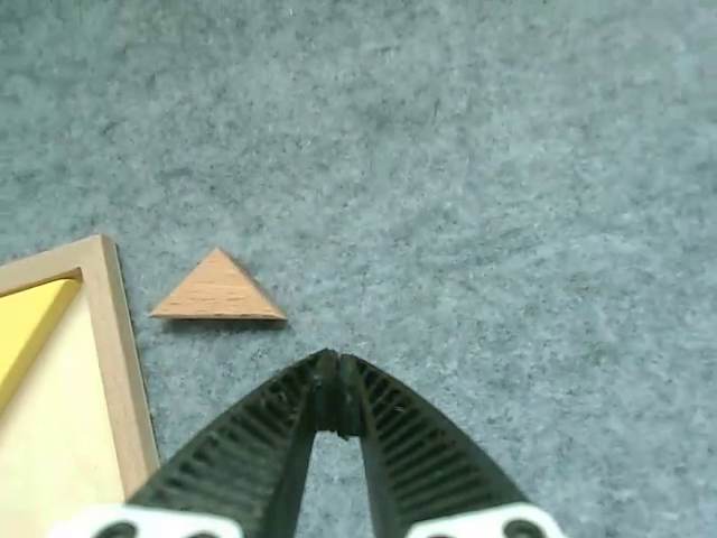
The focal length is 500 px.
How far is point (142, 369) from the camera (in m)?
0.18
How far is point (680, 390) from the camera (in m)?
0.16
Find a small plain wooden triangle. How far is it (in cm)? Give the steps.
Position in the image: (217, 290)
Edge pixels: (218, 319), (219, 249)
Size in the image = sqrt((219 - 218)**2 + (319 - 249)**2) = 70 px
Actual size ~ 2.4 cm
Distance = focal length * actual size / size in the image = 500 * 2.4 / 70 = 17.1 cm
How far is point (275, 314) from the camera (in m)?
0.17
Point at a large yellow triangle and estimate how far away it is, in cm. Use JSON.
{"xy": [30, 313], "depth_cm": 18.1}
